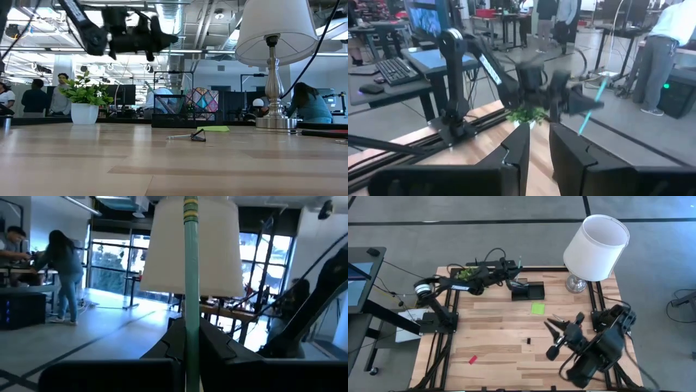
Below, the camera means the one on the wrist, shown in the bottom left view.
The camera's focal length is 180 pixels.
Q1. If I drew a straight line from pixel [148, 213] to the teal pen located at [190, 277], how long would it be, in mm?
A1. Looks like 5118 mm.

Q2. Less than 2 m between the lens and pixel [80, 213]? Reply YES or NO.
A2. NO.

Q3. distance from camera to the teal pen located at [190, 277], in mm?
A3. Somewhere near 91 mm.

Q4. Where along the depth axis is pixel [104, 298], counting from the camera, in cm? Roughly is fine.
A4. Roughly 483 cm.

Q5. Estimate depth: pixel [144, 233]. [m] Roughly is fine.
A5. 4.73 m, roughly.

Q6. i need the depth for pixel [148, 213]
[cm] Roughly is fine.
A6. Depth: 467 cm.

